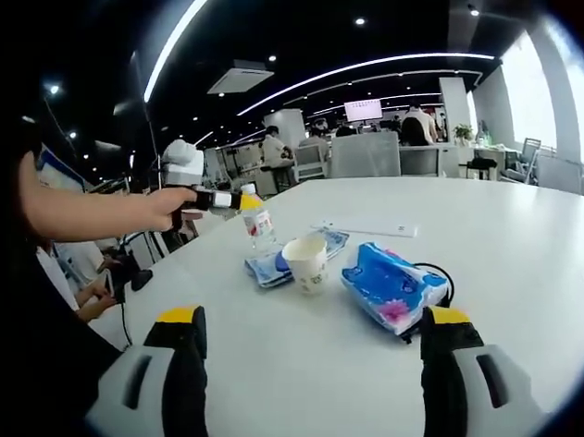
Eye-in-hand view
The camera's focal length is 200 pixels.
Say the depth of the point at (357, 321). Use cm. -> 24.4cm
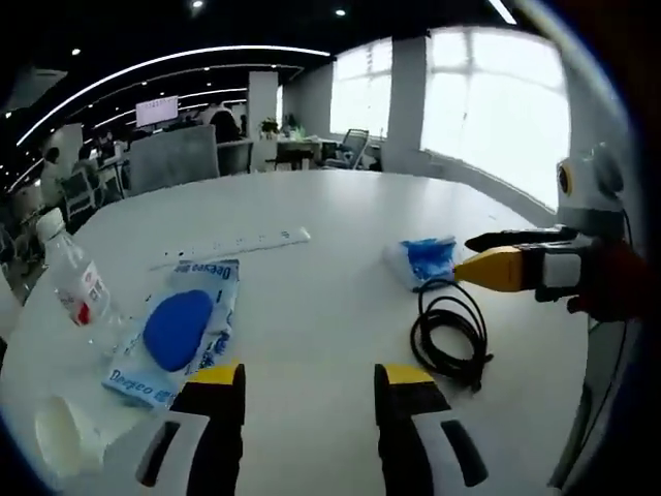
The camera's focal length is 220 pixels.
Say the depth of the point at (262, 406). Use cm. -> 16.4cm
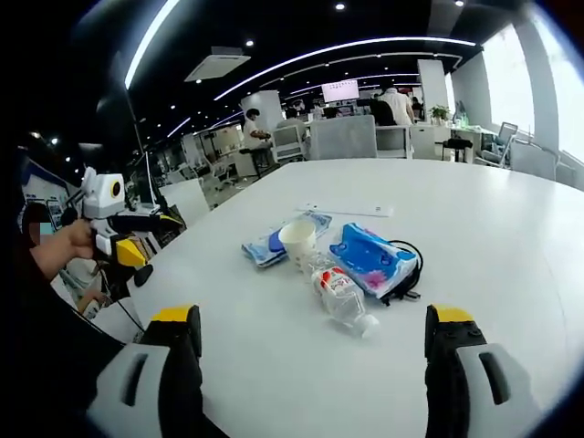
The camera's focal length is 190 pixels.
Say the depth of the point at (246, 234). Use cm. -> 58.4cm
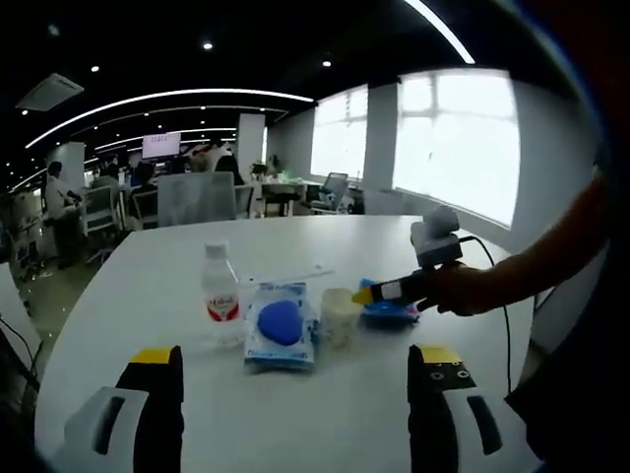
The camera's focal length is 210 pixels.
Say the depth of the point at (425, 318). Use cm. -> 38.5cm
